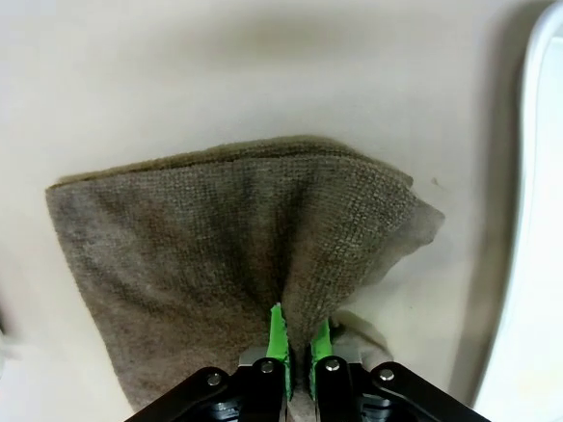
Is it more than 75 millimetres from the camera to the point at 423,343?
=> Yes.
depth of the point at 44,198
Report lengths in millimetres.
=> It's roughly 136 millimetres from the lens.
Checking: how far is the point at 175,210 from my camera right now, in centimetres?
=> I'd estimate 12.8 centimetres.
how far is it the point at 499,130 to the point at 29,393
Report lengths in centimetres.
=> approx 33.1 centimetres
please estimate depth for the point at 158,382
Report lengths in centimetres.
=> Roughly 15.8 centimetres from the viewpoint.
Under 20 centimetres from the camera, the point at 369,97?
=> Yes.
